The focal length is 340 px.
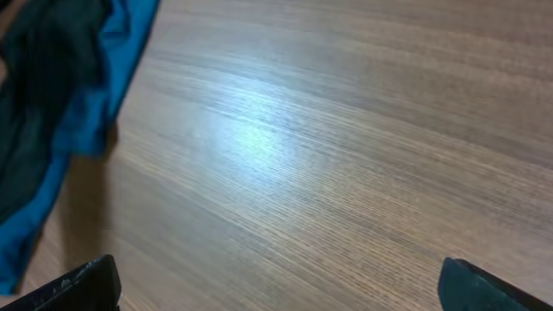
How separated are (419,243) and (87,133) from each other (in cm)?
42.2

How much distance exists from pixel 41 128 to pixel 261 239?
371 millimetres

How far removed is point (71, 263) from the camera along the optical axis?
0.437 m

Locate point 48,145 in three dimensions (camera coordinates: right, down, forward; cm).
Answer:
(-32.1, -1.4, 47.8)

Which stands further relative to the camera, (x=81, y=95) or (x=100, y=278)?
(x=81, y=95)

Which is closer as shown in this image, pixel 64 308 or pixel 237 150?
pixel 64 308

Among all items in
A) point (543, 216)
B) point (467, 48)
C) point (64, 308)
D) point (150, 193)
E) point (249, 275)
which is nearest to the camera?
point (64, 308)

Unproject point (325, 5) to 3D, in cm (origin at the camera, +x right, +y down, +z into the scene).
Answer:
(5.3, -16.0, 35.1)

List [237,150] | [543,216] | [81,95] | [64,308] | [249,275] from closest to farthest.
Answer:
[64,308], [543,216], [249,275], [237,150], [81,95]

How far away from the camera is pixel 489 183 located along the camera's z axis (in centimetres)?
26.0

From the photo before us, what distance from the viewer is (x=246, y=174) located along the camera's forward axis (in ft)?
1.159

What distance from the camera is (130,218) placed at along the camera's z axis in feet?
1.343

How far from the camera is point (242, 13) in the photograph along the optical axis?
1.299 feet

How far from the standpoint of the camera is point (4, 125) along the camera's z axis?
526mm

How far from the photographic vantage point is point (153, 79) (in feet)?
1.432

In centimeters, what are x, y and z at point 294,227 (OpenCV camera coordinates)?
(1.7, 6.9, 32.2)

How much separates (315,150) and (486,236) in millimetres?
160

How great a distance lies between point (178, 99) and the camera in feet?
1.353

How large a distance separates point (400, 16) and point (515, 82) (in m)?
0.118

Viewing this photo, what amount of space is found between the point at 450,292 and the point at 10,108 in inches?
24.87

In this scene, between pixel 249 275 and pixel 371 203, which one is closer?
pixel 371 203

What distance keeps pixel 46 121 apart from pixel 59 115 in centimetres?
1.9

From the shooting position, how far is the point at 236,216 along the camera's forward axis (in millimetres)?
350
